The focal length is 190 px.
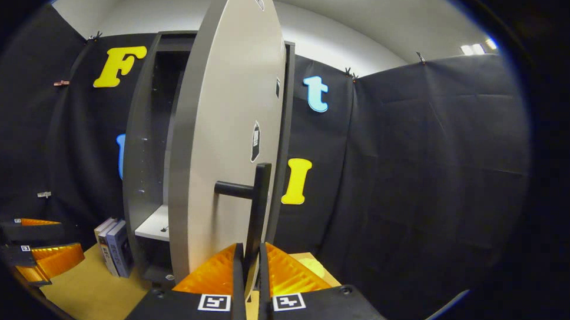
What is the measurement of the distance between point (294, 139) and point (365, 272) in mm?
987

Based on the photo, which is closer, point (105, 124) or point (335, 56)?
point (105, 124)

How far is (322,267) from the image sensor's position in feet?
2.155

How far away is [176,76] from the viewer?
54.8 cm

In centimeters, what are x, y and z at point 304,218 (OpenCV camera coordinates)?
(13.2, 40.7, 111.4)

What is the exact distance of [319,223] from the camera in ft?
3.814

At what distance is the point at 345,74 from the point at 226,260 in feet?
4.821

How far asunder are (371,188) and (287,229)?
566 mm

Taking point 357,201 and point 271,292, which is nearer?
point 271,292

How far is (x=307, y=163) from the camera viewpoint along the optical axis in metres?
1.094

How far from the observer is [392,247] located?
770 millimetres

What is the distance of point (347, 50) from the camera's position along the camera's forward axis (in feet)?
4.596

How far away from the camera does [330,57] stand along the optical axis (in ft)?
4.131

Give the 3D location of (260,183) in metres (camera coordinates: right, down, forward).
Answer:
(-0.015, 0.017, 0.118)

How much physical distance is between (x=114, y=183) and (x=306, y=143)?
1.060 m

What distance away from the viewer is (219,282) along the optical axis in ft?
0.246

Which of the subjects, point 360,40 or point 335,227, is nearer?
point 335,227

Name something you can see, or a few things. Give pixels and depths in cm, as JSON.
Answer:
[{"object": "vertical door handle", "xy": [257, 201], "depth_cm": 11.7}]
